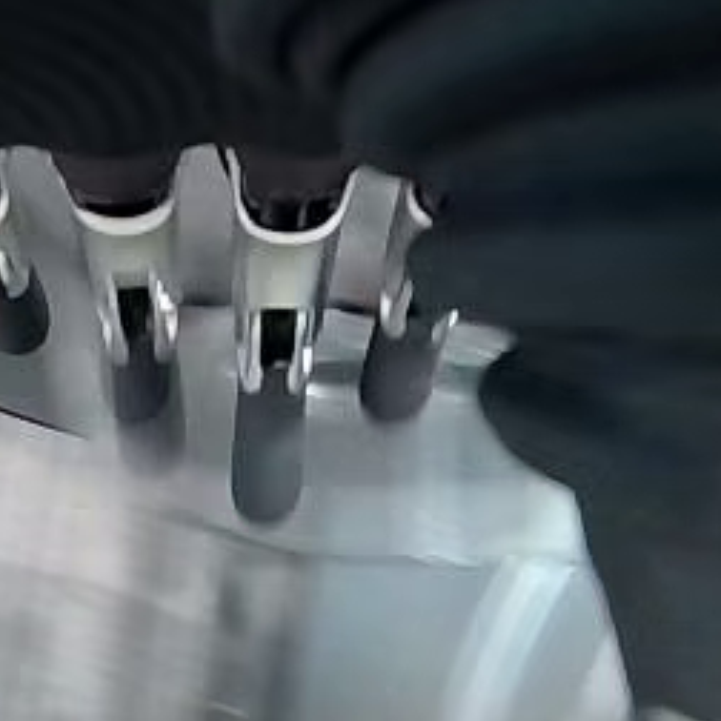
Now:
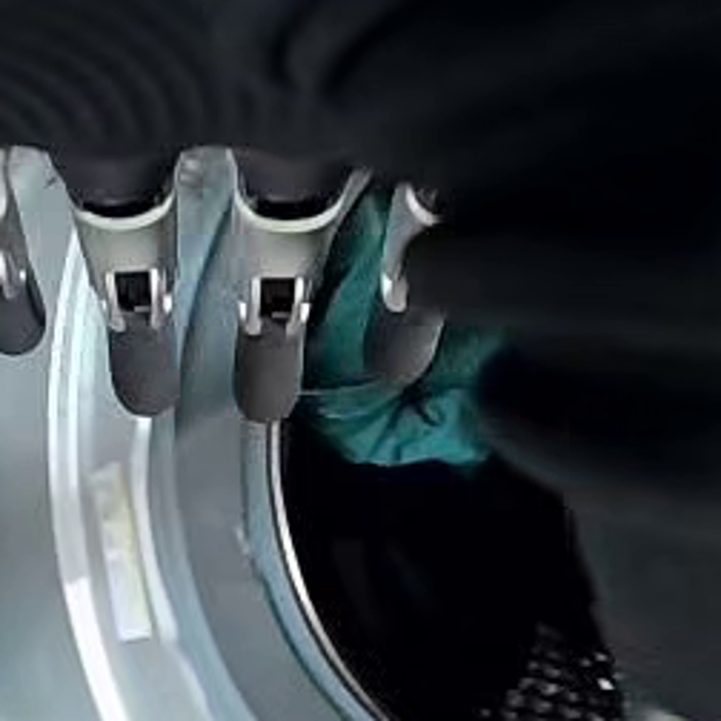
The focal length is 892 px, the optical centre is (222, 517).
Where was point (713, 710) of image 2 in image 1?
on the gripper
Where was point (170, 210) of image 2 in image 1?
on the gripper
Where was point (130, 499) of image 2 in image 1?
out of view
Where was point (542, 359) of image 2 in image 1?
on the gripper
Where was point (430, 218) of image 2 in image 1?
on the gripper
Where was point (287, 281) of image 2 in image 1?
moved
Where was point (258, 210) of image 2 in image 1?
on the gripper
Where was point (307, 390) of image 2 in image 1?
out of view
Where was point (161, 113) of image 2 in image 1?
on the gripper
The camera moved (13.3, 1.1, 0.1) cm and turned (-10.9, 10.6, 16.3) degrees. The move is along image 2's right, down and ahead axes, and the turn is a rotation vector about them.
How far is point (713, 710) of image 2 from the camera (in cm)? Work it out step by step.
Same point in image 1: it moves with the camera, so can't triangulate
Depth ≈ 7.1 cm
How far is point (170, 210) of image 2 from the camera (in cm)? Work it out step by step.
Same point in image 1: it moves with the camera, so can't triangulate
Depth ≈ 14.9 cm
